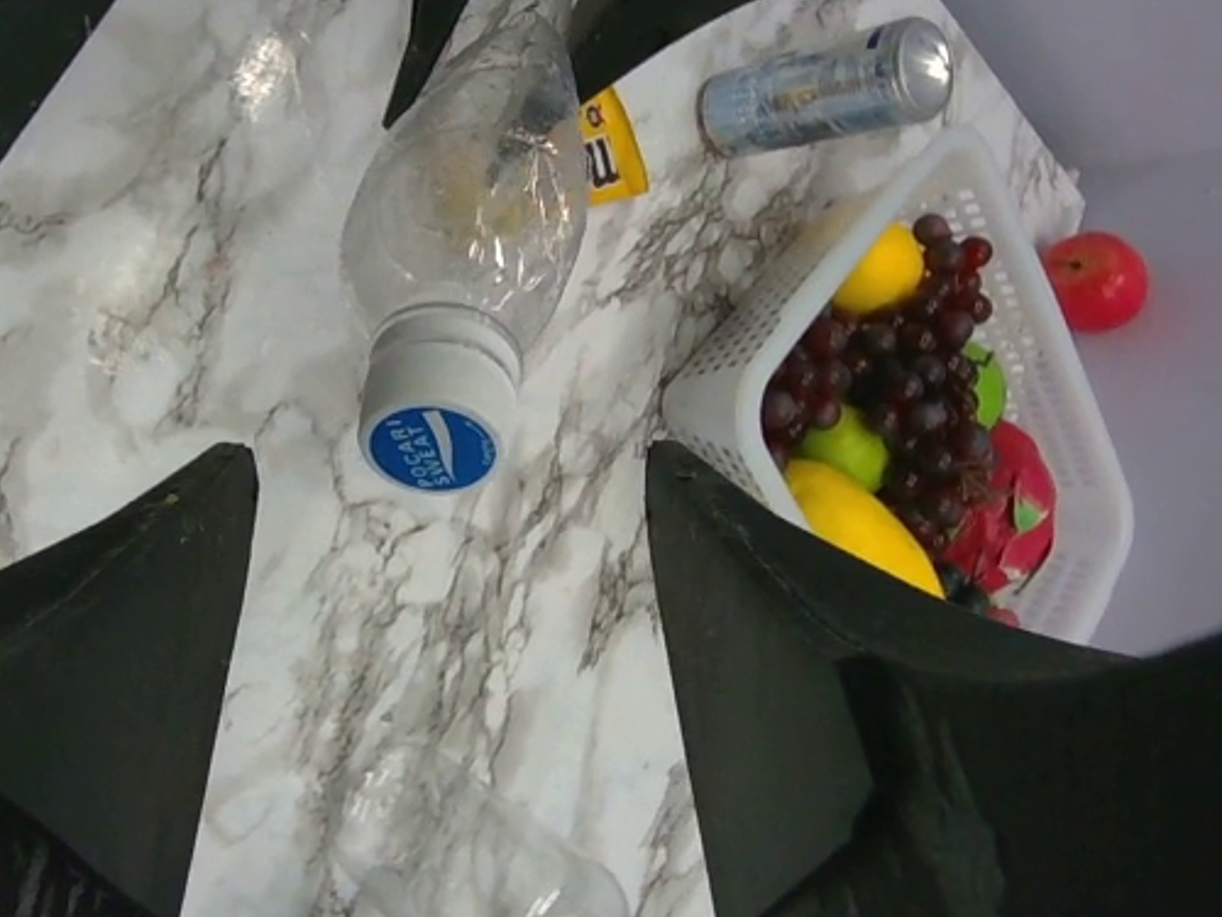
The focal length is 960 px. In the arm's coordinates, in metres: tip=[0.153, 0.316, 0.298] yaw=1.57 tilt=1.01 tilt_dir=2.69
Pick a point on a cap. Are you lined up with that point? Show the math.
Cap: at (438, 402)
Where the gripper would land if lowered vertically: (72, 391)
Offset right in the picture ~ 0.013 m
Offset up in the picture ~ 0.009 m
Picture right, in the arm's axes = (cos(yaw), sin(yaw)) = (cos(1.57), sin(1.57)) = (0.001, 1.000)
Picture up, in the arm's axes = (-sin(yaw), cos(yaw)) = (-1.000, 0.001)
Move = offset right * picture right + offset up * picture up = 0.013 * (0.001, 1.000) + 0.009 * (-1.000, 0.001) = (-0.009, 0.013) m
Goal = tip + move = (0.153, 0.316) + (-0.009, 0.013) = (0.144, 0.329) m
Length of the move = sqrt((-0.009)**2 + 0.013**2) = 0.016 m
Lined up (within 0.02 m)? 0.016 < 0.02, so yes
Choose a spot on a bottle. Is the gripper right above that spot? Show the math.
Bottle: at (465, 223)
Where the gripper would land if lowered vertically: (72, 391)
Offset right in the picture ~ 0.033 m
Offset up in the picture ~ 0.044 m
Picture right, in the arm's axes = (cos(yaw), sin(yaw)) = (cos(1.57), sin(1.57)) = (0.001, 1.000)
Picture up, in the arm's axes = (-sin(yaw), cos(yaw)) = (-1.000, 0.001)
Move = offset right * picture right + offset up * picture up = 0.033 * (0.001, 1.000) + 0.044 * (-1.000, 0.001) = (-0.044, 0.033) m
Goal = tip + move = (0.153, 0.316) + (-0.044, 0.033) = (0.109, 0.349) m
Length of the move = sqrt((-0.044)**2 + 0.033**2) = 0.055 m
Lined up (within 0.02 m)? 0.055 >= 0.02, so no
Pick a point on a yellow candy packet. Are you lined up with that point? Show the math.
Yellow candy packet: at (617, 174)
Where the gripper would land if lowered vertically: (72, 391)
Offset right in the picture ~ 0.276 m
Offset up in the picture ~ 0.107 m
Picture right, in the arm's axes = (cos(yaw), sin(yaw)) = (cos(1.57), sin(1.57)) = (0.001, 1.000)
Picture up, in the arm's axes = (-sin(yaw), cos(yaw)) = (-1.000, 0.001)
Move = offset right * picture right + offset up * picture up = 0.276 * (0.001, 1.000) + 0.107 * (-1.000, 0.001) = (-0.107, 0.276) m
Goal = tip + move = (0.153, 0.316) + (-0.107, 0.276) = (0.046, 0.592) m
Length of the move = sqrt((-0.107)**2 + 0.276**2) = 0.296 m
Lined up (within 0.02 m)? 0.296 >= 0.02, so no
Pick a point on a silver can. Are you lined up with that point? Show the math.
Silver can: at (888, 77)
Where the gripper would land if lowered vertically: (72, 391)
Offset right in the picture ~ 0.347 m
Offset up in the picture ~ 0.144 m
Picture right, in the arm's axes = (cos(yaw), sin(yaw)) = (cos(1.57), sin(1.57)) = (0.001, 1.000)
Picture up, in the arm's axes = (-sin(yaw), cos(yaw)) = (-1.000, 0.001)
Move = offset right * picture right + offset up * picture up = 0.347 * (0.001, 1.000) + 0.144 * (-1.000, 0.001) = (-0.144, 0.347) m
Goal = tip + move = (0.153, 0.316) + (-0.144, 0.347) = (0.009, 0.663) m
Length of the move = sqrt((-0.144)**2 + 0.347**2) = 0.376 m
Lined up (within 0.02 m)? 0.376 >= 0.02, so no
